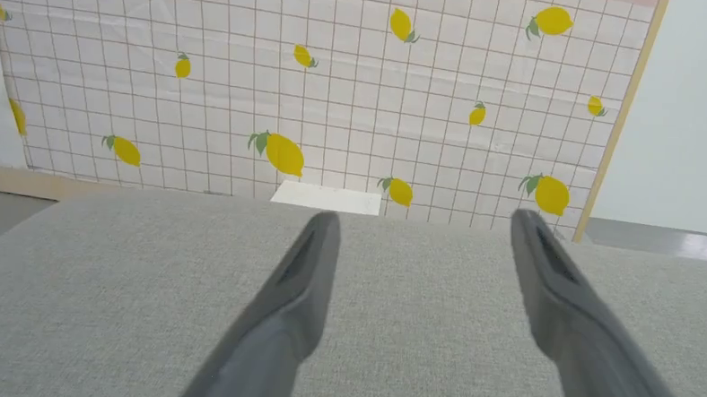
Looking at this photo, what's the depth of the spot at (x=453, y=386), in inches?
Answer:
10.3 inches
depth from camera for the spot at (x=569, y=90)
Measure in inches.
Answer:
32.5 inches
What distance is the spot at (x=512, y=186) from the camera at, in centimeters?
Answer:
92.8 centimeters
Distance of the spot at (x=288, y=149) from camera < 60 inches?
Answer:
yes
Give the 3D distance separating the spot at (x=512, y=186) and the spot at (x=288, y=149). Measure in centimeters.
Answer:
49.1 centimeters
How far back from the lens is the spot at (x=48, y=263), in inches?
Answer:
14.1 inches
